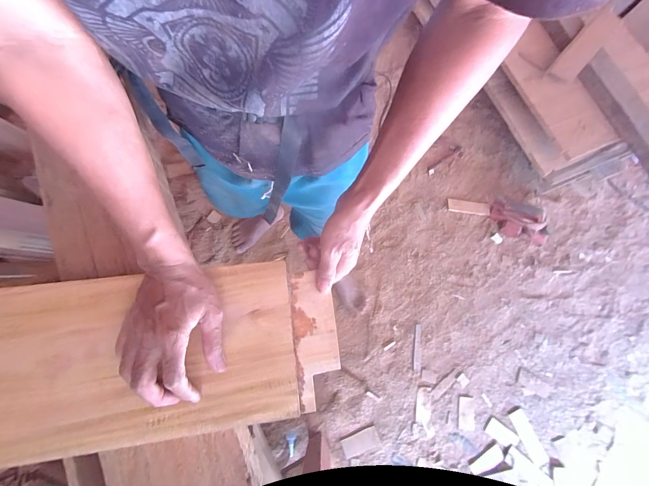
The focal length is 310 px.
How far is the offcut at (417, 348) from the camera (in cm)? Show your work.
Edges: (417, 323), (416, 373)
Actual size ≈ 18.1 cm
Size in pixels = √((417 - 416)² + (373 - 323)²) = 50 px
Distance from the camera = focal length × actual size / size in pixels = 310 × 18.1 / 50 = 112.2 cm
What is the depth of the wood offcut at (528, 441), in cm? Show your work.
Edges: (513, 409), (543, 466)
Actual size ≈ 21.7 cm
Size in pixels = √((543 - 513)² + (466 - 409)²) = 64 px
Distance from the camera = focal length × actual size / size in pixels = 310 × 21.7 / 64 = 105.1 cm
